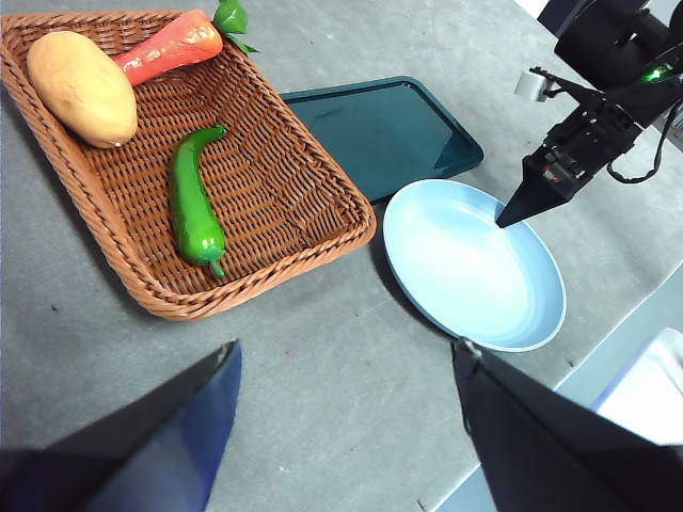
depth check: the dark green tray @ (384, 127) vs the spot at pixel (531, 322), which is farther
dark green tray @ (384, 127)
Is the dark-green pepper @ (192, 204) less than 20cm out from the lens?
No.
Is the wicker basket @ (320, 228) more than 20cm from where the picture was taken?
Yes.
